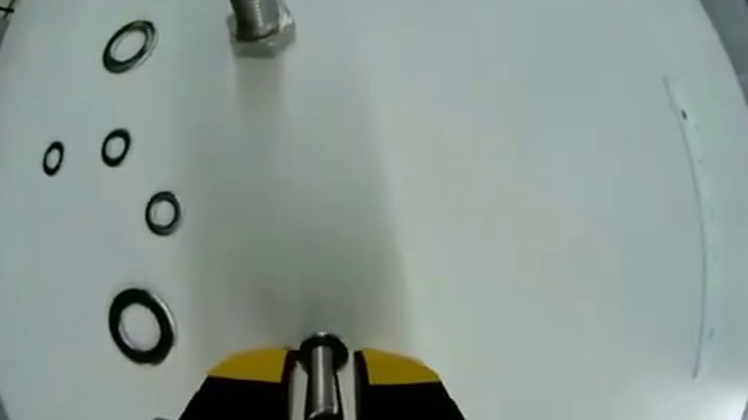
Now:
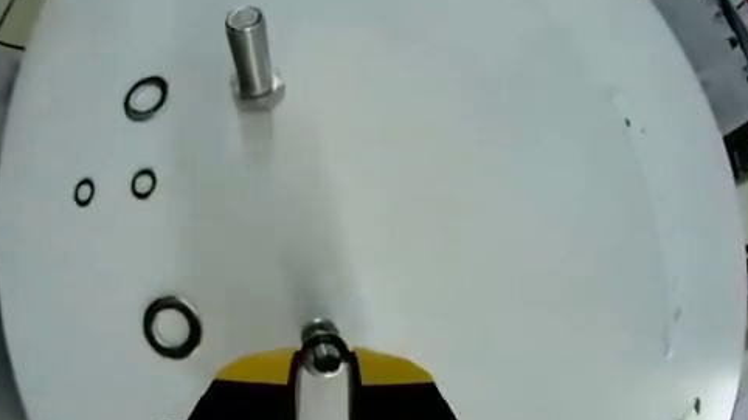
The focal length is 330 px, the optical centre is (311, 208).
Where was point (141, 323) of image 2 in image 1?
[108, 319]
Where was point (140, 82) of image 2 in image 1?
[124, 28]
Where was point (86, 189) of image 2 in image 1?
[55, 155]
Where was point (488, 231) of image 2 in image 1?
[539, 223]
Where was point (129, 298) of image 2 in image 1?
[96, 286]
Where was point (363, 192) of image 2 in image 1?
[391, 164]
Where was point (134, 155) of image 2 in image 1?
[108, 113]
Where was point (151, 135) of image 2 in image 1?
[129, 89]
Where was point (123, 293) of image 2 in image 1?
[90, 280]
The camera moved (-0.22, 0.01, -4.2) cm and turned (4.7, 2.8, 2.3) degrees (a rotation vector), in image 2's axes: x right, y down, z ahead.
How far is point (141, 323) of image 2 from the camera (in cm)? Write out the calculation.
Same point in image 1: (108, 319)
Lens distortion: too large to triangulate
Depth by eye ≈ 15.9 cm
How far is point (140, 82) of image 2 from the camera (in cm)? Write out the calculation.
Same point in image 1: (124, 28)
Lens distortion: too large to triangulate
Depth by eye ≈ 19.3 cm
